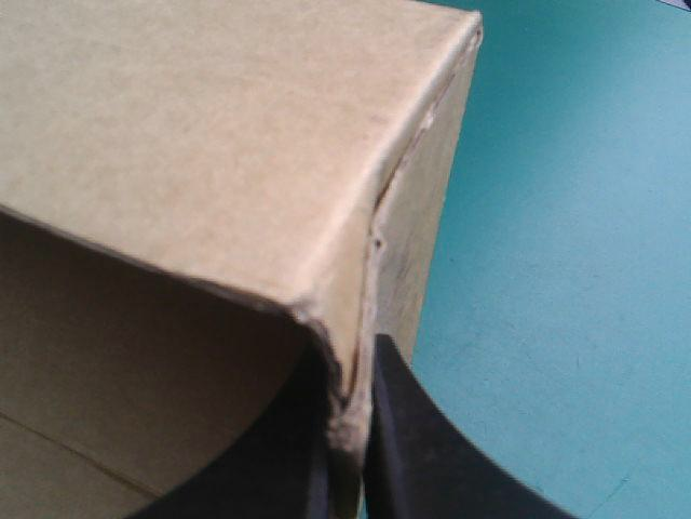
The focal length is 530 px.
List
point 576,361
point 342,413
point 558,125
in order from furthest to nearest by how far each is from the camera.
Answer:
point 558,125 → point 576,361 → point 342,413

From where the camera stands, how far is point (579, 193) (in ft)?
1.091

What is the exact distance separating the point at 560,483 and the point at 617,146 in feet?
0.735

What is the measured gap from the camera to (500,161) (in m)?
0.350

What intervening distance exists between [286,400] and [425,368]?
0.615ft

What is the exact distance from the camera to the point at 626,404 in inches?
9.99

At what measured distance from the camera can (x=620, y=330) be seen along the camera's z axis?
0.277 m

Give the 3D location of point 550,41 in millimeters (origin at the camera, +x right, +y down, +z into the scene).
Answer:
(164, -154, 429)

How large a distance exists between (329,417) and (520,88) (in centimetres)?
36.2

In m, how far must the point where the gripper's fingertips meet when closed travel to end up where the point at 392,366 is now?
0.023

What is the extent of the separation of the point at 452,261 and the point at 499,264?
26 millimetres

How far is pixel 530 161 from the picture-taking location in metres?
0.350

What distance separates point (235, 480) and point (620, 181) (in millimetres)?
335

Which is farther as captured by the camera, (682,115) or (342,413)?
(682,115)

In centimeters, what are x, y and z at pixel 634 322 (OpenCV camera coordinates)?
(15.0, 4.6, 27.9)

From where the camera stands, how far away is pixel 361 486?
3.73 inches

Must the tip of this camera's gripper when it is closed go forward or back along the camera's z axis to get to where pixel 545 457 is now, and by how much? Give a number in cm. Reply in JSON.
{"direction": "forward", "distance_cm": 11.8}

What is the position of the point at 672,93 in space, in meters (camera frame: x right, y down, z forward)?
(0.236, -0.101, 0.387)

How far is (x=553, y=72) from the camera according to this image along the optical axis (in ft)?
1.326

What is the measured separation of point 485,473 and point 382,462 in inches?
0.55

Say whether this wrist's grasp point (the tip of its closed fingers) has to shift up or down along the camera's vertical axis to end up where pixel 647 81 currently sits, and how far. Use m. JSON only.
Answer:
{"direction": "up", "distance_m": 0.144}

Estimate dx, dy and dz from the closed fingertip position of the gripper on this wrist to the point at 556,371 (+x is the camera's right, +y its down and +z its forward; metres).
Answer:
(0.103, 0.035, 0.141)

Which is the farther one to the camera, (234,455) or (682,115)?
(682,115)

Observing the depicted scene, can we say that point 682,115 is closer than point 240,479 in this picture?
No

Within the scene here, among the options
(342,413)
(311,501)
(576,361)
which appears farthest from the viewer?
(576,361)

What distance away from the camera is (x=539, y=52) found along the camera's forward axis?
420 mm

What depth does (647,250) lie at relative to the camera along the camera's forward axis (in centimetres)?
30.6
